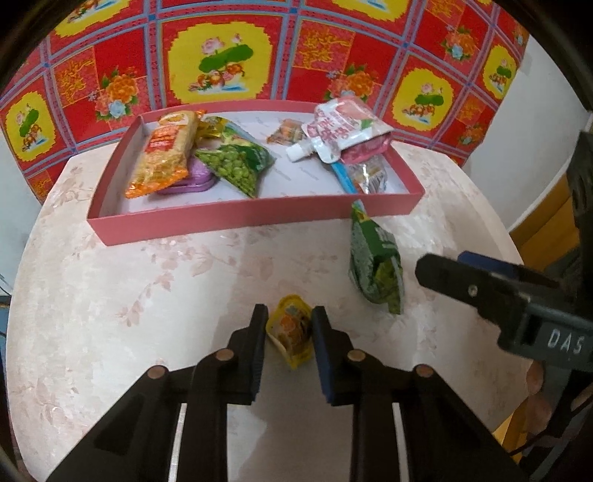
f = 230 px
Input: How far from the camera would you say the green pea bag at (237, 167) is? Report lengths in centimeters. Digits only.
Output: 15.7
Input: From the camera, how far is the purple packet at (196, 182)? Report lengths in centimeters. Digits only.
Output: 16.4
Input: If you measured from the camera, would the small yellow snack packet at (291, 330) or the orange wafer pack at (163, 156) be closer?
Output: small yellow snack packet
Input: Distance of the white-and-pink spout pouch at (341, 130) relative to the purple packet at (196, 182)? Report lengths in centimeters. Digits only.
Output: 13.3
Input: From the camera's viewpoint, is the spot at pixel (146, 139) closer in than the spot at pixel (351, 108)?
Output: no
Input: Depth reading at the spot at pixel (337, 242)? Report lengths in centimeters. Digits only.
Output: 17.0
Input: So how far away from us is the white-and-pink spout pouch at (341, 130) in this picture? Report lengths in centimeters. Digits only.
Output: 17.9
